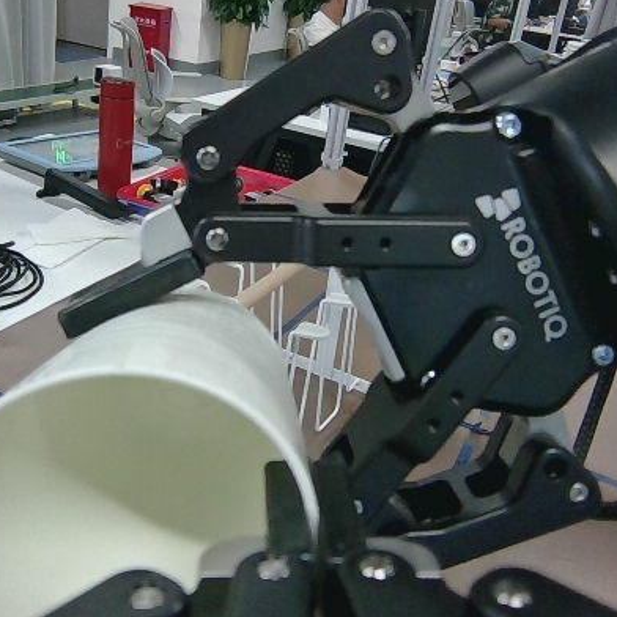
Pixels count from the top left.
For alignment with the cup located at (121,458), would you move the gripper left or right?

left

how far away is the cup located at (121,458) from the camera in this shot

around 20.6 centimeters

